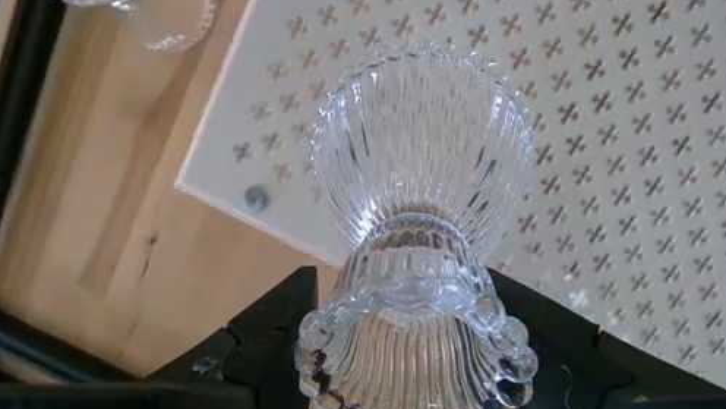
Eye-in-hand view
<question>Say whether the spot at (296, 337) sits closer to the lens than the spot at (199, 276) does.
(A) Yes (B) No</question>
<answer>A</answer>
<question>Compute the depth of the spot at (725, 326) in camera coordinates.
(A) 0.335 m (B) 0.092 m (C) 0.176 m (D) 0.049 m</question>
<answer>C</answer>
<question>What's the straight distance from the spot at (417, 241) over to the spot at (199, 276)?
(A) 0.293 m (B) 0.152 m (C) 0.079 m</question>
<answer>A</answer>
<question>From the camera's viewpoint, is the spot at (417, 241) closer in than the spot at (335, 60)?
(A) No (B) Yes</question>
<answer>B</answer>
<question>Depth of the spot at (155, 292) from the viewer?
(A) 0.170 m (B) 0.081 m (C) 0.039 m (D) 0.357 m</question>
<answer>D</answer>
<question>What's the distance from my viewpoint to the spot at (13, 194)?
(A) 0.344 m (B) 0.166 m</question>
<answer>A</answer>
